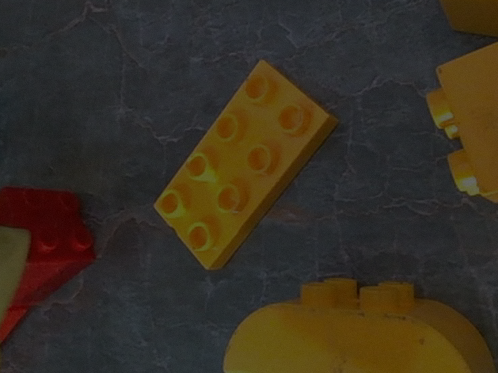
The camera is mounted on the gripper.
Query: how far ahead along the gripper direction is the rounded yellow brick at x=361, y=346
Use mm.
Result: approx. 21 mm
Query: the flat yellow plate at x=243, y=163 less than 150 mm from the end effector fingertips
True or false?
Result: true
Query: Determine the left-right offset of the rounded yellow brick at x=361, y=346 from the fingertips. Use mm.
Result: right by 22 mm
